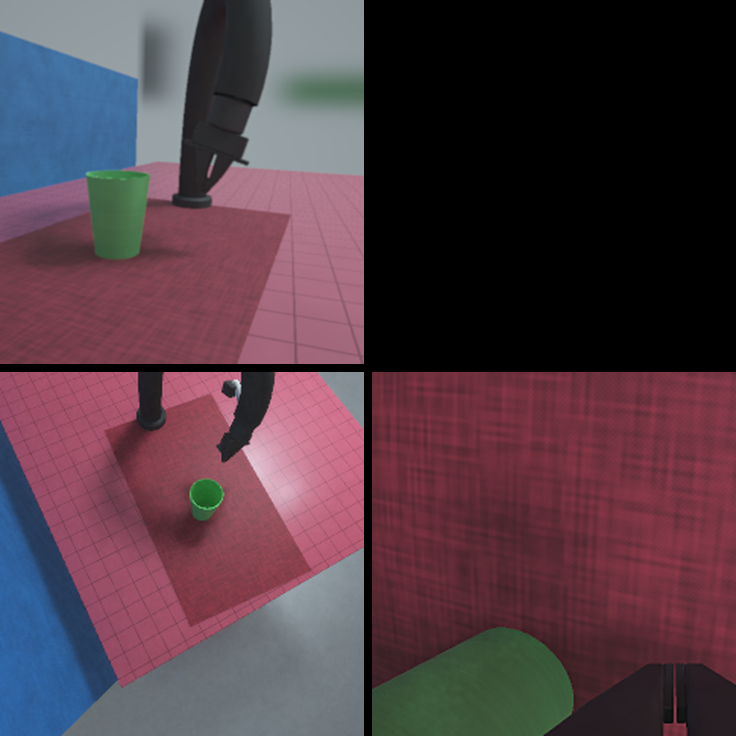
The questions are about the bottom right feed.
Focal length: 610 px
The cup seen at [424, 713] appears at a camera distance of 19.7 cm.
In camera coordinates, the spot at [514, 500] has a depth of 25.1 cm.
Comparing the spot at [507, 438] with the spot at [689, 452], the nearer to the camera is the spot at [689, 452].
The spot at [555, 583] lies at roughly 25.4 cm from the camera.
